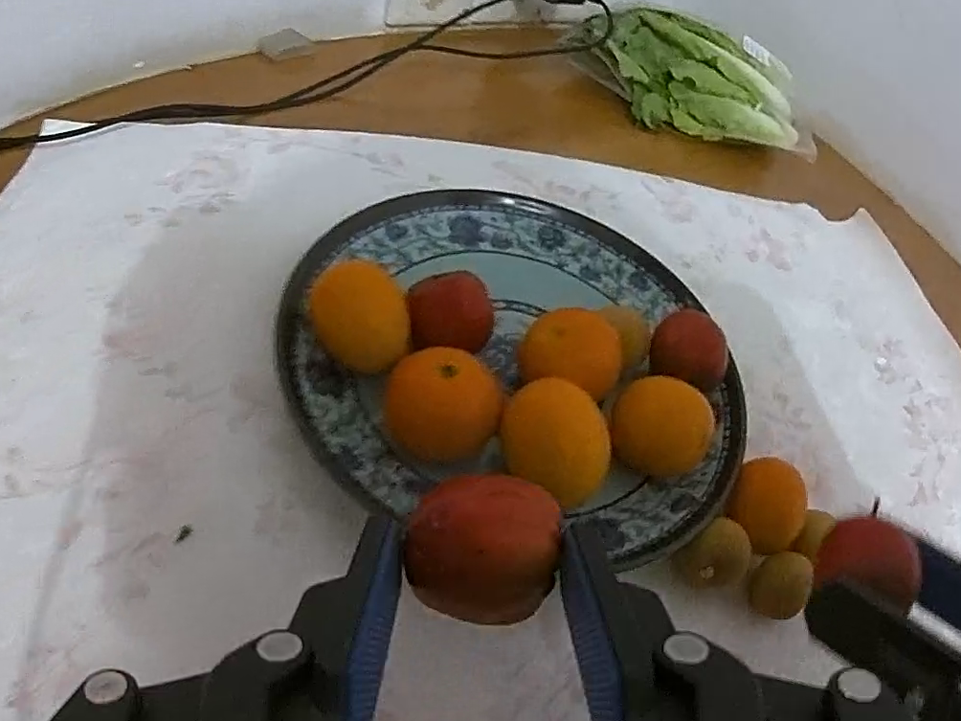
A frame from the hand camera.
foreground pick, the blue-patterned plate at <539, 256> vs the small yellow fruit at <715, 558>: the small yellow fruit
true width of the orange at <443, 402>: 3 cm
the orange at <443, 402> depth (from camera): 17 cm
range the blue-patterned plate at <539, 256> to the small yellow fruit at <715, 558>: 15 cm
